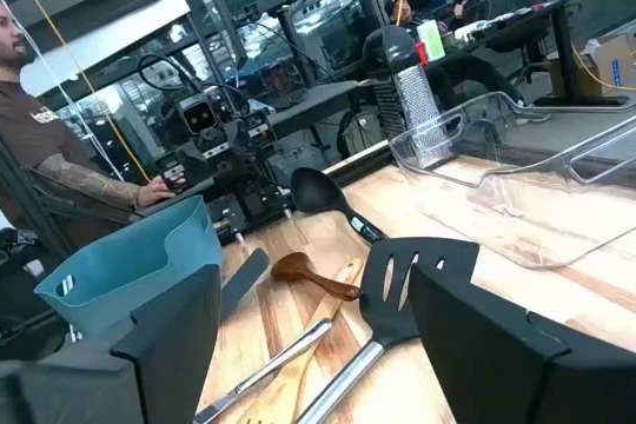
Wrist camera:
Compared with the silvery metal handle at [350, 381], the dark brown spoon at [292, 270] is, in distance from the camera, farther.
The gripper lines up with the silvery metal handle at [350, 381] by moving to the right.
